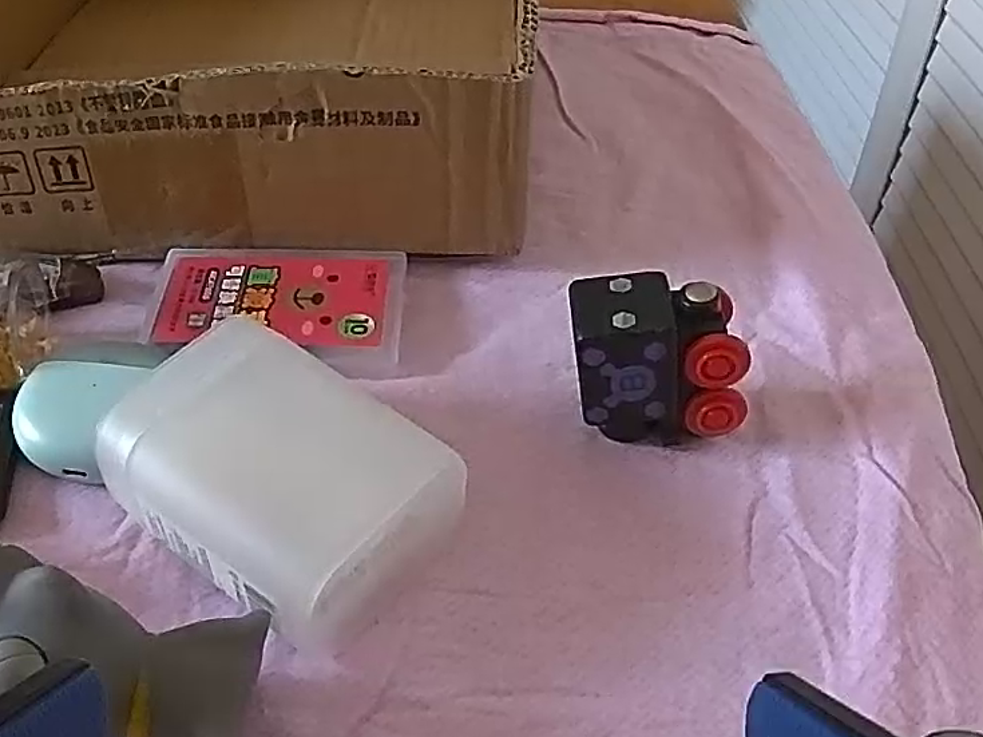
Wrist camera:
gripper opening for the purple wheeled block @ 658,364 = 5cm
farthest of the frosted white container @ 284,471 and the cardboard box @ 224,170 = the cardboard box
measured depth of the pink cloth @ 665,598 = 27cm
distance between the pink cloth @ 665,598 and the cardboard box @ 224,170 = 20cm
